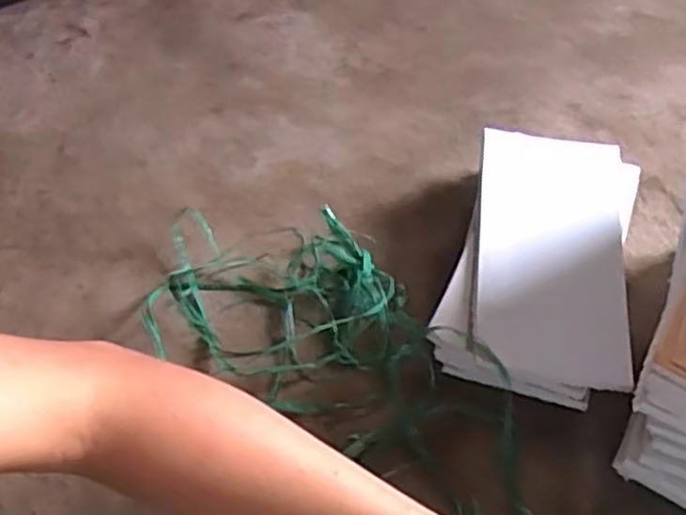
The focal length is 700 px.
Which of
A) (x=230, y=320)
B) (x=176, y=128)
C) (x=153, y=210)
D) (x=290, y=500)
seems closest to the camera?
(x=290, y=500)

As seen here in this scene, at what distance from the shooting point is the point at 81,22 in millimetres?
1001

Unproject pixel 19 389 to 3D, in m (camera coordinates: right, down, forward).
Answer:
(-0.121, 0.049, 0.262)

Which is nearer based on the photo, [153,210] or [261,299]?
[261,299]

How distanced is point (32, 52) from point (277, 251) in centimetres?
51.9

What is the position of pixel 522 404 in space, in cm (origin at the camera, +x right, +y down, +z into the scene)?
(16.3, 13.3, 63.8)

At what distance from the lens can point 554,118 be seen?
2.930 feet

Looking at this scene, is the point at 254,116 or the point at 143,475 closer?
the point at 143,475

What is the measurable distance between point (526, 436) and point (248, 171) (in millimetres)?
441

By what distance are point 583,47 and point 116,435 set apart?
88.1 centimetres

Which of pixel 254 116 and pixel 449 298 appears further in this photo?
pixel 254 116

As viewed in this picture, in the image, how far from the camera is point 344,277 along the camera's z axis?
72.2 centimetres

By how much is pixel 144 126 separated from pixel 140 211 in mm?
136

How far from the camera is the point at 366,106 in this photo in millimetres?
893

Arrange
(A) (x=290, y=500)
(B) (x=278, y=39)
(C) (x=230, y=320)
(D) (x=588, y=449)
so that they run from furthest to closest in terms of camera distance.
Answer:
(B) (x=278, y=39) → (C) (x=230, y=320) → (D) (x=588, y=449) → (A) (x=290, y=500)

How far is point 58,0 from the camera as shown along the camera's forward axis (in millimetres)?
1040

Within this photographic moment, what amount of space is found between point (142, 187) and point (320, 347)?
0.302 metres

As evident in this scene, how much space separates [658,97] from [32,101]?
0.818 meters

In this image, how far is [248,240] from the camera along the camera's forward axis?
2.536ft

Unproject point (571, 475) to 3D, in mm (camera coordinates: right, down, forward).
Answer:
(201, 192, 619)

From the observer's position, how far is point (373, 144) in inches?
33.38

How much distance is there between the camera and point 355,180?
32.20 inches

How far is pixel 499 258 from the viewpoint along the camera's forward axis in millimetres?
659
